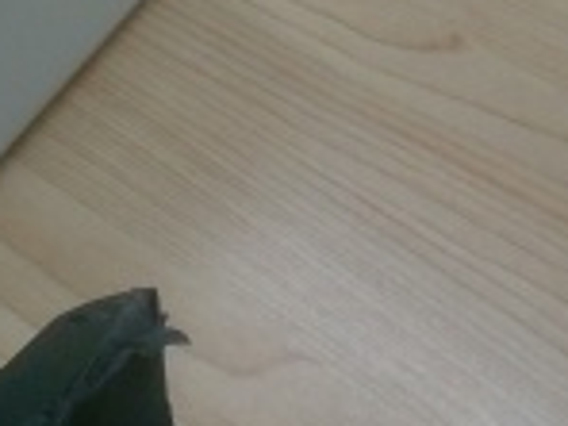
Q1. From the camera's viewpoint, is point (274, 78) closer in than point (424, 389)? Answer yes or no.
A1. no

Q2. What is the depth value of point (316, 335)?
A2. 19.4 cm

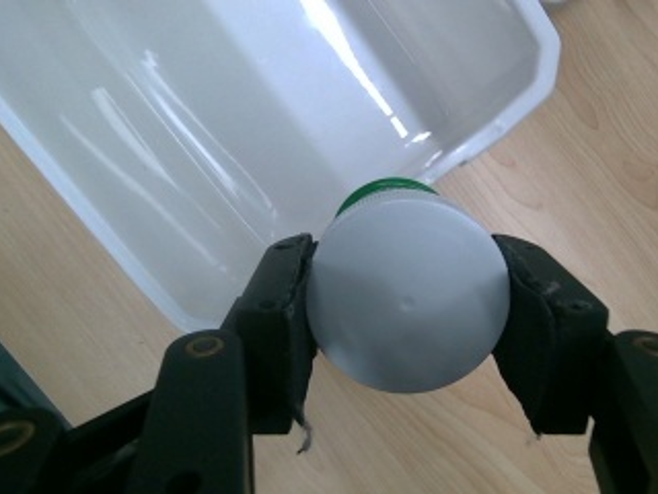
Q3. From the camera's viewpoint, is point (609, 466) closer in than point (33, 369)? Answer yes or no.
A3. yes

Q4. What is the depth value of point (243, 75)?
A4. 28.3 cm

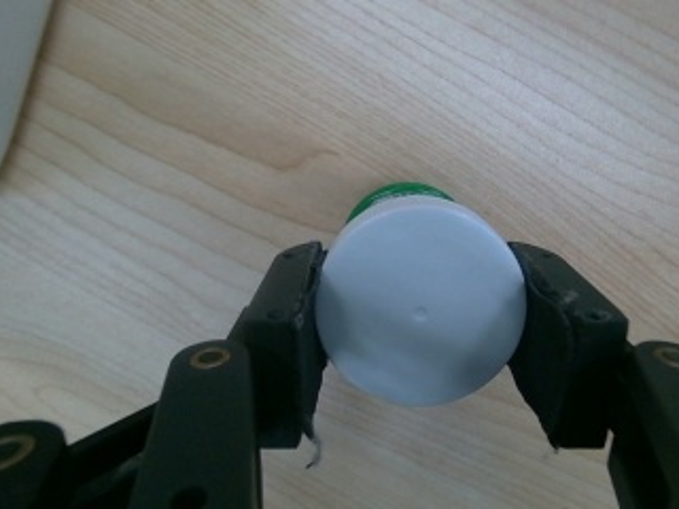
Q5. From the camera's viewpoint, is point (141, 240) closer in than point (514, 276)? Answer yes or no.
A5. no

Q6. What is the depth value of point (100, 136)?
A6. 15.3 cm

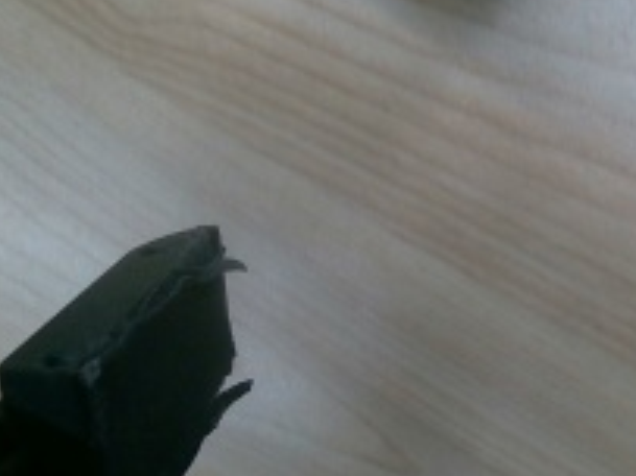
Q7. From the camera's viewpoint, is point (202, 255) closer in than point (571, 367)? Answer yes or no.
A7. yes

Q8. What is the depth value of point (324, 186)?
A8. 15.1 cm

